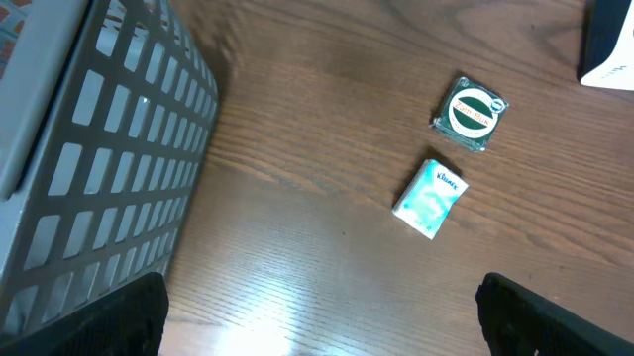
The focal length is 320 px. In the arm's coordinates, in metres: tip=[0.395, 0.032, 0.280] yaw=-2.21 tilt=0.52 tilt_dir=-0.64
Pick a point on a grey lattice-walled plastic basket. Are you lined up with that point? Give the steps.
Grey lattice-walled plastic basket: at (109, 92)
Where the gripper would land: (318, 223)
Offset right in the picture ≈ -0.111 m
Offset up in the picture ≈ 0.083 m
Picture right, in the arm's axes = (cos(yaw), sin(yaw)) = (cos(-2.21), sin(-2.21)) = (-0.597, -0.803)
Picture up, in the arm's axes = (-sin(yaw), cos(yaw)) = (0.803, -0.597)
Move = offset right · picture right + offset up · picture up = -0.111 · (-0.597, -0.803) + 0.083 · (0.803, -0.597) = (0.133, 0.040) m
New position = tip + move = (0.395, 0.032) + (0.133, 0.040) = (0.528, 0.072) m
Length of the move = √(0.133² + 0.040²) = 0.139 m
Lined up (within 0.02 m)? 0.139 ≥ 0.02, so no
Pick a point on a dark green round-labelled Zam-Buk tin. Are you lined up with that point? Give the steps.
Dark green round-labelled Zam-Buk tin: at (474, 108)
Where the gripper would land: (318, 223)
Offset right in the picture ≈ 0.173 m
Offset up in the picture ≈ 0.131 m
Picture right, in the arm's axes = (cos(yaw), sin(yaw)) = (cos(-2.21), sin(-2.21)) = (-0.597, -0.803)
Picture up, in the arm's axes = (-sin(yaw), cos(yaw)) = (0.803, -0.597)
Move = offset right · picture right + offset up · picture up = 0.173 · (-0.597, -0.803) + 0.131 · (0.803, -0.597) = (0.002, -0.217) m
New position = tip + move = (0.395, 0.032) + (0.002, -0.217) = (0.397, -0.185) m
Length of the move = √(0.002² + (-0.217)²) = 0.217 m
Lined up (within 0.02 m)? 0.217 ≥ 0.02, so no
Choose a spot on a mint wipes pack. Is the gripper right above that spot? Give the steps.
Mint wipes pack: at (437, 187)
Where the gripper would land: (318, 223)
Offset right in the picture ≈ 0.128 m
Offset up in the picture ≈ 0.042 m
Picture right, in the arm's axes = (cos(yaw), sin(yaw)) = (cos(-2.21), sin(-2.21)) = (-0.597, -0.803)
Picture up, in the arm's axes = (-sin(yaw), cos(yaw)) = (0.803, -0.597)
Move = offset right · picture right + offset up · picture up = 0.128 · (-0.597, -0.803) + 0.042 · (0.803, -0.597) = (-0.043, -0.128) m
New position = tip + move = (0.395, 0.032) + (-0.043, -0.128) = (0.352, -0.096) m
Length of the move = √((-0.043)² + (-0.128)²) = 0.135 m
Lined up (within 0.02 m)? 0.135 ≥ 0.02, so no
